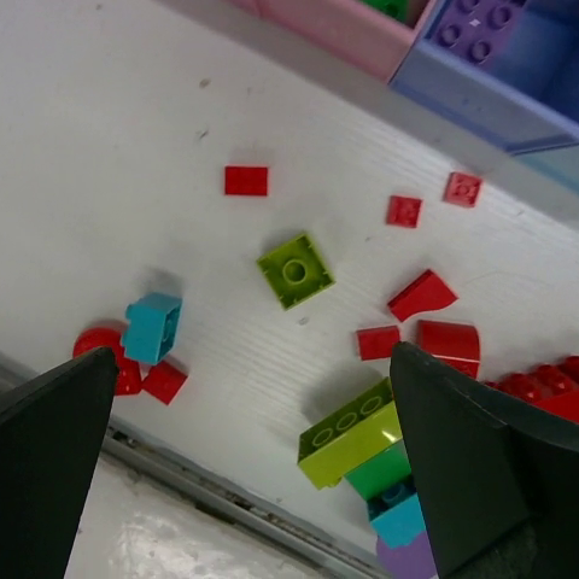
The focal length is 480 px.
Query: Sideways adjustment for the purple-blue bin @ 512,109? Roughly is fine.
Result: 10 centimetres right
Query: tcp to the purple-blue bin @ 512,109 along the approach axis, how far
Roughly is fine.
Result: 9 centimetres
Query: Camera-to-narrow pink bin @ 361,35 range? Roughly is fine.
Result: 20 centimetres
Query: You're trying to reach the narrow pink bin @ 361,35. Move left or right?
Result: Right
